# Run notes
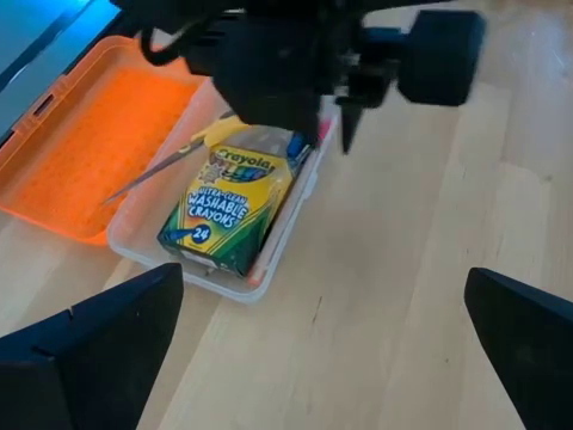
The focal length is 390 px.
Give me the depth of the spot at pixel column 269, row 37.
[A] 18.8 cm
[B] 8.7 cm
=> [A] 18.8 cm
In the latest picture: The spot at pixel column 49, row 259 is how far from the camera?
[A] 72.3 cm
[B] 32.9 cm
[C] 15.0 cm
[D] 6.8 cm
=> [B] 32.9 cm
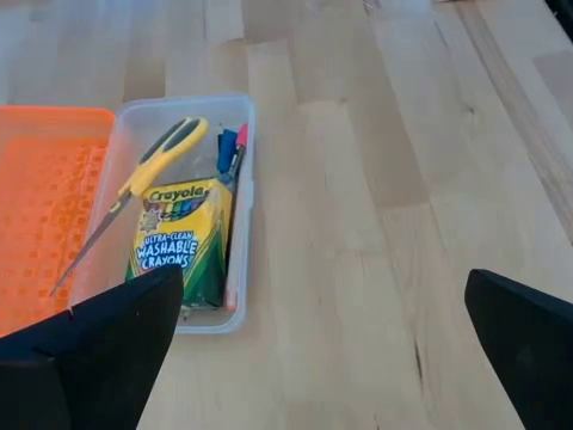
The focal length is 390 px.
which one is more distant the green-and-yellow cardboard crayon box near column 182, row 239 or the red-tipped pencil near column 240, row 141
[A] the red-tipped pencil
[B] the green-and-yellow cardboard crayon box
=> [A] the red-tipped pencil
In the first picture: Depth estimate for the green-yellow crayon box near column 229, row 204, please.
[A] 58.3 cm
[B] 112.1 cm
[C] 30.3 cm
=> [C] 30.3 cm
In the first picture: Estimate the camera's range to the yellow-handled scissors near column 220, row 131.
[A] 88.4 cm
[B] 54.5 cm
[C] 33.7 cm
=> [C] 33.7 cm
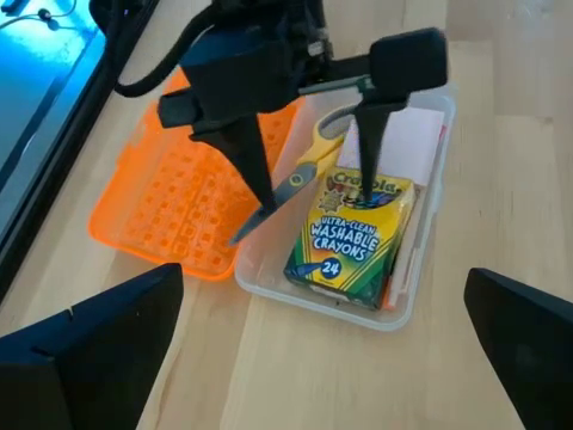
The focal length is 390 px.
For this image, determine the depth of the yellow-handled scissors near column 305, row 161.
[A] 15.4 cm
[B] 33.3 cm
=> [B] 33.3 cm
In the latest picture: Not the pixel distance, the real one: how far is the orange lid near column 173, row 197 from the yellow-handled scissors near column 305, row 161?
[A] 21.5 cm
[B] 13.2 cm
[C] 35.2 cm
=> [B] 13.2 cm
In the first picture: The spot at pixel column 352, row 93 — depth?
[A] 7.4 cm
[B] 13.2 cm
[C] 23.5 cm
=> [C] 23.5 cm
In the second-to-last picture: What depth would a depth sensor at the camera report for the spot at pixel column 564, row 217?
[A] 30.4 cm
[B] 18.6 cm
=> [A] 30.4 cm
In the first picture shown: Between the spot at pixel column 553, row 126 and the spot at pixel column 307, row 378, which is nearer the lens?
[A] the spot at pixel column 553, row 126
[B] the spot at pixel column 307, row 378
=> [B] the spot at pixel column 307, row 378
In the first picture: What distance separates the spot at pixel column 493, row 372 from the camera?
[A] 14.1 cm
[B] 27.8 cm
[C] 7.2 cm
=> [B] 27.8 cm
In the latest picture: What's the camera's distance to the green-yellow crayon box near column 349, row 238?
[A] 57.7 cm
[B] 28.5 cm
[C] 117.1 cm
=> [B] 28.5 cm
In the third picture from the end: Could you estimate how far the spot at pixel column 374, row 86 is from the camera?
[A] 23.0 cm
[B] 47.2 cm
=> [A] 23.0 cm
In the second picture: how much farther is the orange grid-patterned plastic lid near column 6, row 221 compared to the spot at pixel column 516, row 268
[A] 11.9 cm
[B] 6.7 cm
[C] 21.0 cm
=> [B] 6.7 cm
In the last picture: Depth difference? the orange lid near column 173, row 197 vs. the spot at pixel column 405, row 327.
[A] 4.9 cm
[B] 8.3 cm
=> [B] 8.3 cm
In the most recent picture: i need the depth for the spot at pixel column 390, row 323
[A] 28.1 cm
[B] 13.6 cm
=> [A] 28.1 cm
